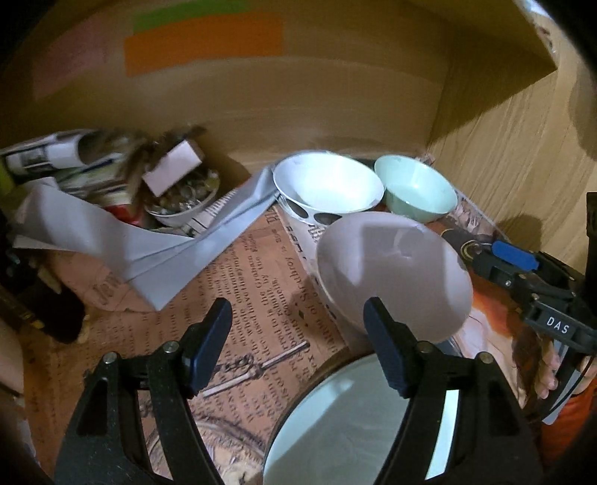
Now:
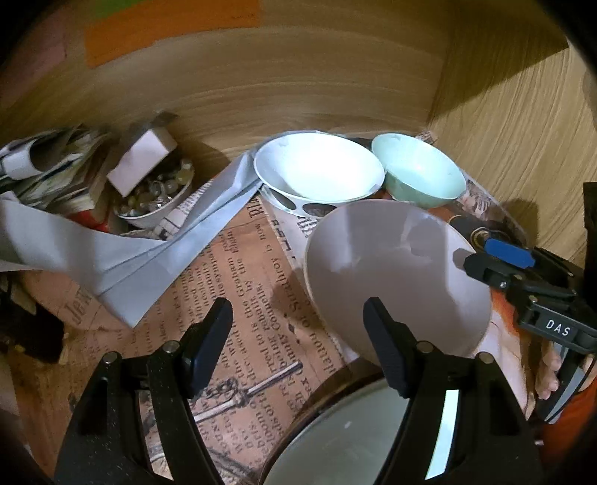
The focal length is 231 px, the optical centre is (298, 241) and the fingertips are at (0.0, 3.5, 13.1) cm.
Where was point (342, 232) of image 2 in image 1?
[346, 239]
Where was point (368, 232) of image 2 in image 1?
[368, 240]
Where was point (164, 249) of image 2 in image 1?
[191, 245]
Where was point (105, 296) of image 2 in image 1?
[134, 282]
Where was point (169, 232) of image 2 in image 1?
[197, 231]
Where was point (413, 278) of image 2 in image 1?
[408, 281]
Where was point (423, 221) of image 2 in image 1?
[417, 232]
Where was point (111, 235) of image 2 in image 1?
[142, 230]
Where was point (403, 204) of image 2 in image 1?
[399, 217]
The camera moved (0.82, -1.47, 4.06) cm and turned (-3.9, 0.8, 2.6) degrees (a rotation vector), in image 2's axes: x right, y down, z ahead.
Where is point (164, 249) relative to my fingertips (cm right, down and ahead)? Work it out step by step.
Match in image 1: (191, 245)
Lens distortion: too large to triangulate
Estimated depth: about 20.4 cm
Right of the camera: about -13.4 cm
Down from the camera: about 0.8 cm
Offset = (right, down, depth) - fingertips = (-13.4, 0.8, 20.4) - (0.0, 3.5, 13.1) = (-13.4, -2.7, 7.3) cm
If I closed now, would that point be between the fingertips? no
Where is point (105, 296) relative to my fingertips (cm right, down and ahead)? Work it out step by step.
Match in image 1: (134, 282)
Lens distortion: too large to triangulate
Estimated depth: about 15.7 cm
Right of the camera: about -18.3 cm
Down from the camera: about 5.2 cm
Offset = (right, down, depth) - fingertips = (-18.3, 5.2, 15.7) - (0.0, 3.5, 13.1) = (-18.3, 1.7, 2.6) cm
If I closed now, would that point be between the fingertips? no
